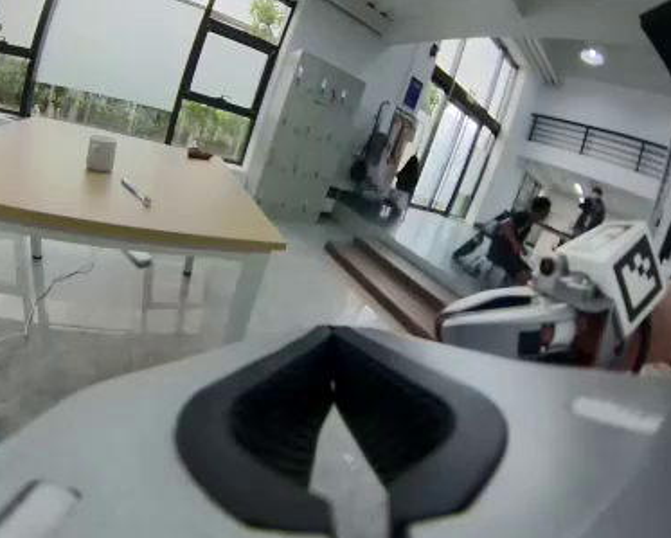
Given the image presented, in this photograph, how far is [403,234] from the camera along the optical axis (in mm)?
3125

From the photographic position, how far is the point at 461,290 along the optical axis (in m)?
2.310

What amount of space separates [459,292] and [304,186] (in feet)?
6.150

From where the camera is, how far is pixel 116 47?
5.127ft

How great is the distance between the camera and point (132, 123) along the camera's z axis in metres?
2.099

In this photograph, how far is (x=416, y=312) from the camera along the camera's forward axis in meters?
1.939

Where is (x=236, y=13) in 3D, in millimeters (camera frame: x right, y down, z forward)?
(-1051, -2659, 1933)

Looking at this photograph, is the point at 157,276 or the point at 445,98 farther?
the point at 445,98

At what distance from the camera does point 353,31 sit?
7.902 ft

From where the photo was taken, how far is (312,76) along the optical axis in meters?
2.183

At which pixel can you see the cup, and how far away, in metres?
(98, 153), 0.526 metres

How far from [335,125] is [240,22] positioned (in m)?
1.604

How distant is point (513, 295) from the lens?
233 millimetres

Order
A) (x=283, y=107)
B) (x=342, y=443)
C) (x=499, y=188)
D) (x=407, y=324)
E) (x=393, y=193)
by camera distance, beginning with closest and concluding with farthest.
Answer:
(x=342, y=443) < (x=407, y=324) < (x=283, y=107) < (x=393, y=193) < (x=499, y=188)

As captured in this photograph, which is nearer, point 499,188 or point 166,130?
point 166,130

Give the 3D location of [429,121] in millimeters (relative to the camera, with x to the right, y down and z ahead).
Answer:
(1665, -2449, 4068)

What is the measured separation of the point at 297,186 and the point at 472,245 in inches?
80.92

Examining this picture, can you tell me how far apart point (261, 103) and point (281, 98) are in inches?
20.66
